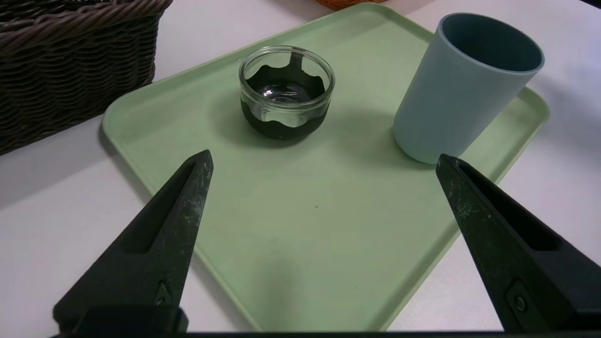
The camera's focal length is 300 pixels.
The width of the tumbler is 6.5 centimetres.
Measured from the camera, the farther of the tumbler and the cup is the cup.
